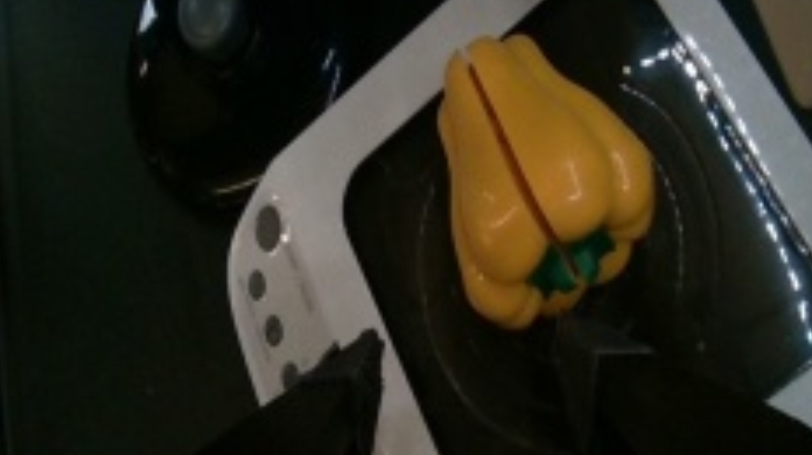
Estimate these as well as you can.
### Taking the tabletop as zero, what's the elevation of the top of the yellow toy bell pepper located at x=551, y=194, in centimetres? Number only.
7.3

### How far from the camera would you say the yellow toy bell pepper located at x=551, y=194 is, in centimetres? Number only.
12.5

